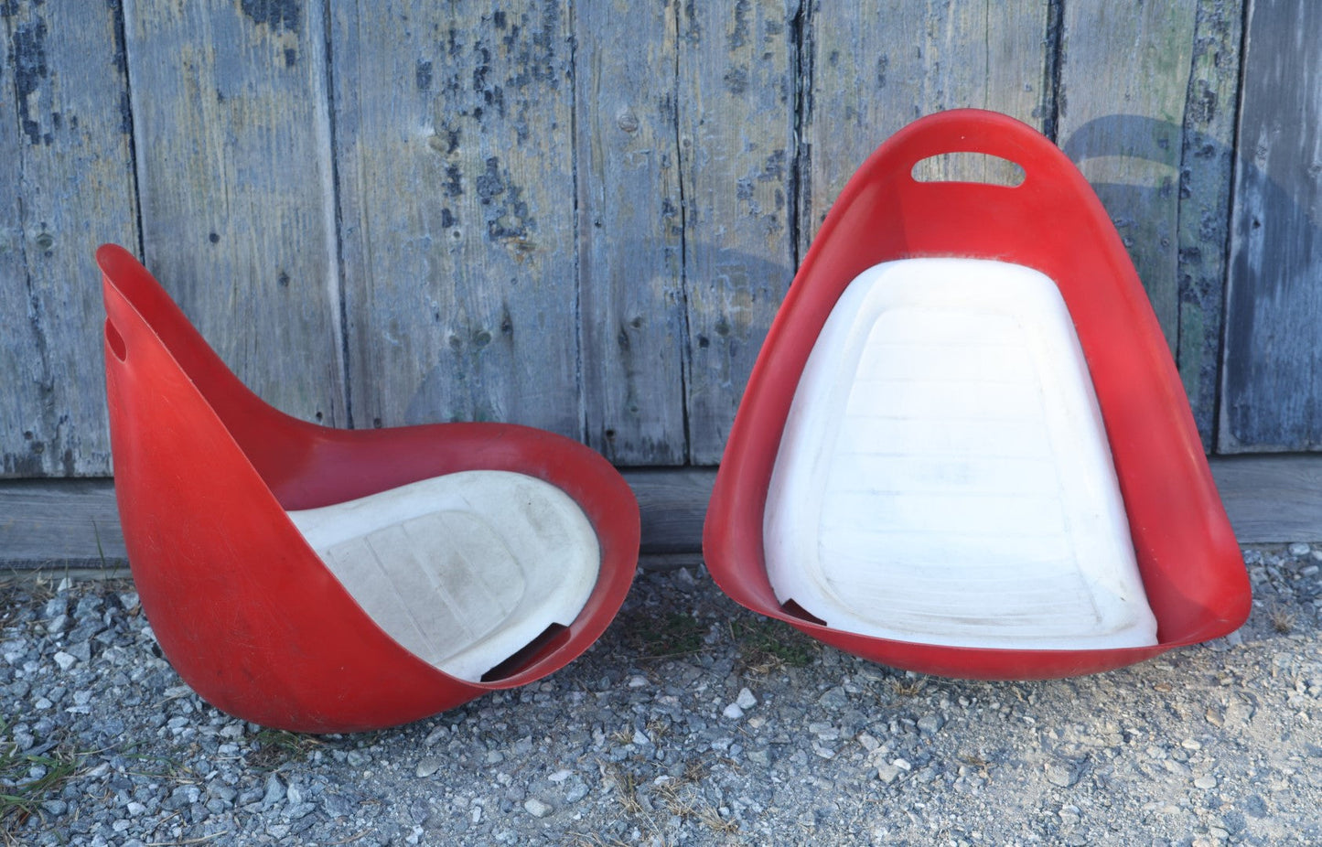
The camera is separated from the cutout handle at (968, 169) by 1.52 meters.
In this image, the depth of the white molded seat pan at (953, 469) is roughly 1.46 meters.
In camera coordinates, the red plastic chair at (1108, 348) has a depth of 1.43 meters.
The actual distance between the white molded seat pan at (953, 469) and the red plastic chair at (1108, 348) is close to 0.19 meters.
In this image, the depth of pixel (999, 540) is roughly 1.43 meters.
